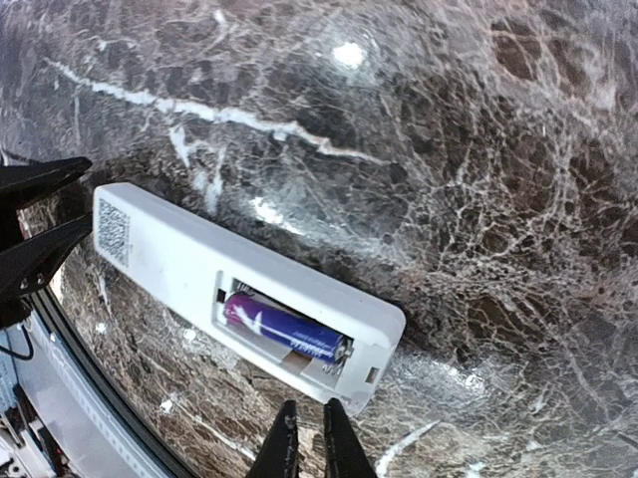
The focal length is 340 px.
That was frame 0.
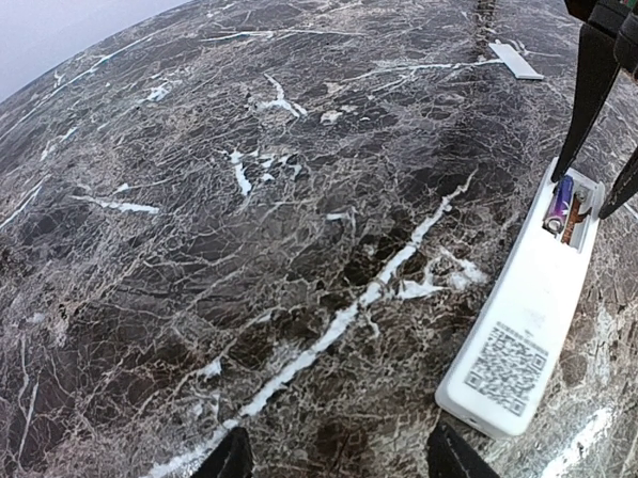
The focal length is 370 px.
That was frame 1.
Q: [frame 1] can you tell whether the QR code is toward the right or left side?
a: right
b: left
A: a: right
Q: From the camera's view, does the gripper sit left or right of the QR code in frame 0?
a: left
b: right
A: b: right
